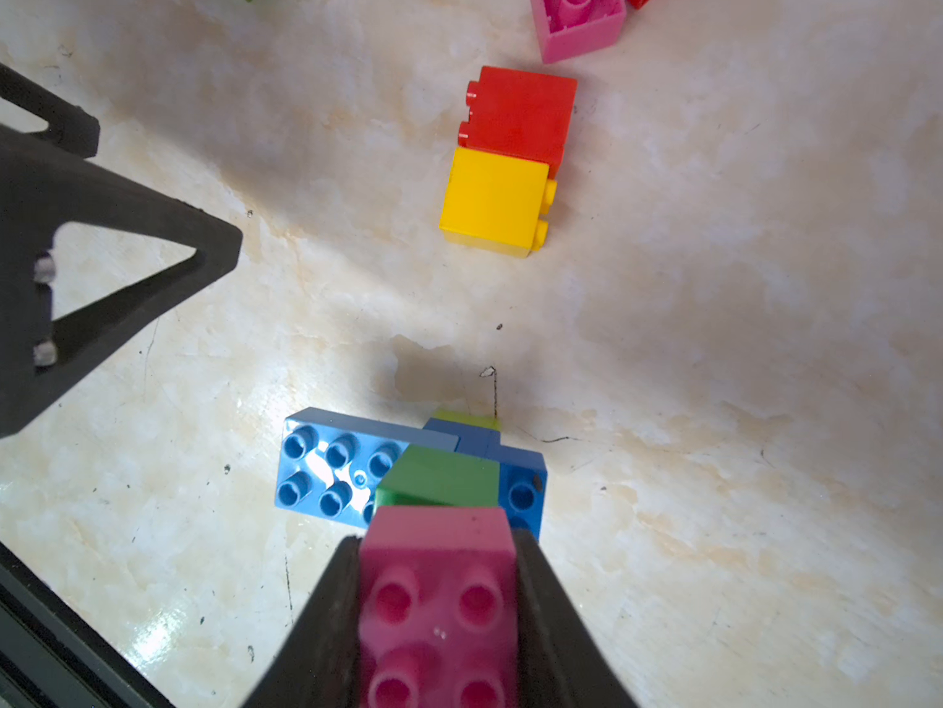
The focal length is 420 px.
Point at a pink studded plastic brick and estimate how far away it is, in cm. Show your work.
Position in the image: (435, 554)
Endpoints: (361, 607), (516, 607)
Size in the image = 516 - 361 = 155 px
Real size: about 2.8 cm
Distance from the camera = focal length * real size / size in the image = 420 * 2.8 / 155 = 7.6 cm
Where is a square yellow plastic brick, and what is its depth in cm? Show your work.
Position in the image: (501, 190)
Endpoints: (447, 191), (545, 213)
Size in the image = sqrt((545 - 447)^2 + (213 - 191)^2) = 100 px
Real size: about 4.0 cm
Distance from the camera = focal length * real size / size in the image = 420 * 4.0 / 100 = 16.8 cm
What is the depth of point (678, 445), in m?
0.19
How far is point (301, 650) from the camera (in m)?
0.06
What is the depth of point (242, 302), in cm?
21.7
